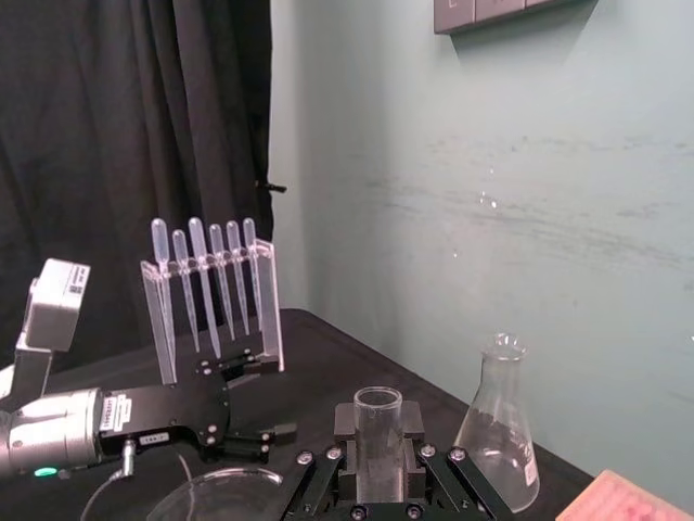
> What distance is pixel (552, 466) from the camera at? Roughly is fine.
About 43 cm from the camera.
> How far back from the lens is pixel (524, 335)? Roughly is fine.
77 cm, roughly.
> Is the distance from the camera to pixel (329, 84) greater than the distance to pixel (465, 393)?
yes
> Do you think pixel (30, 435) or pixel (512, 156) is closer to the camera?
That's pixel (30, 435).
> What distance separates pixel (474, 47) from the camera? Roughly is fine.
Around 72 cm.
